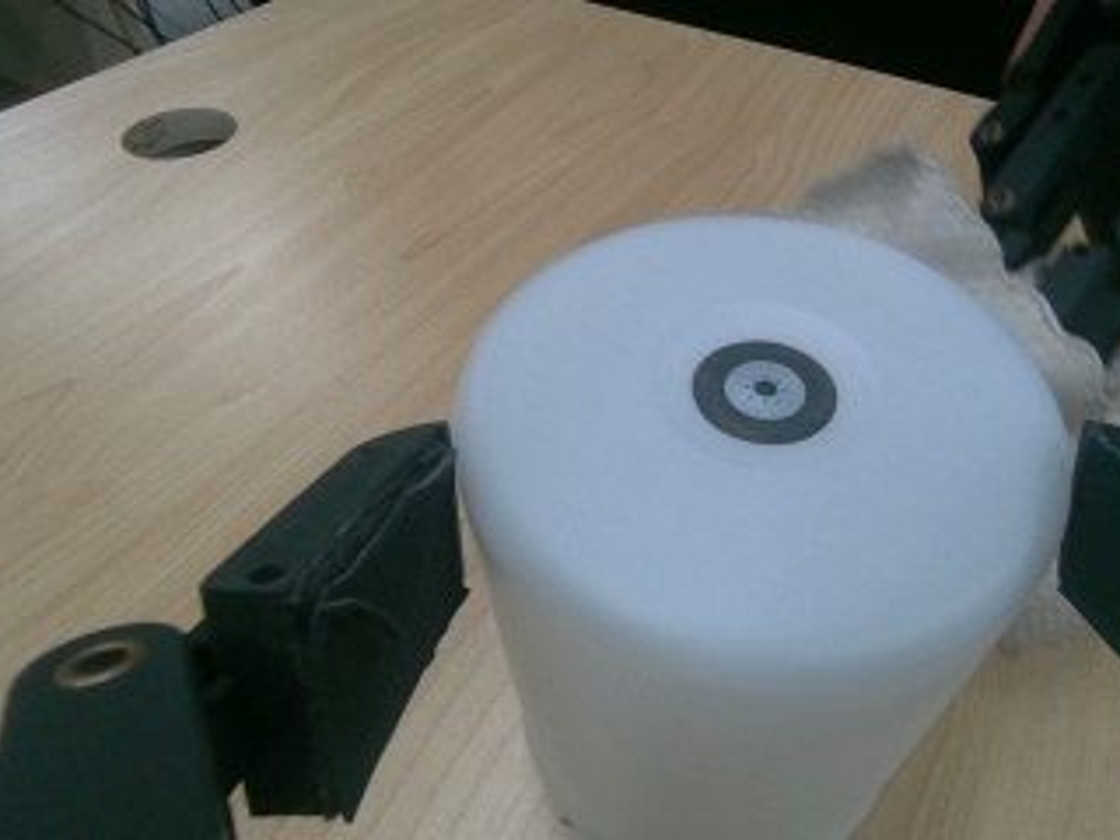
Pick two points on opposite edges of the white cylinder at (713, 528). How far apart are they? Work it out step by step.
Real span ≈ 6.1 cm
Opposite edges: (474, 528), (1058, 528)
Apparent span = 1058 - 474 = 584 px
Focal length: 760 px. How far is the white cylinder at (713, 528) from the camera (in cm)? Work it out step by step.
Distance = focal length · real span / apparent span = 760 · 6.1 / 584 = 7.9 cm
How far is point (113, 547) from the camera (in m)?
0.211
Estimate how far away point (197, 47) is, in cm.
41.8
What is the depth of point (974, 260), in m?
0.152
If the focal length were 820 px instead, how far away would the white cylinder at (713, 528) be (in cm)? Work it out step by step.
Distance = focal length · real span / apparent span = 820 · 6.1 / 584 = 8.6 cm
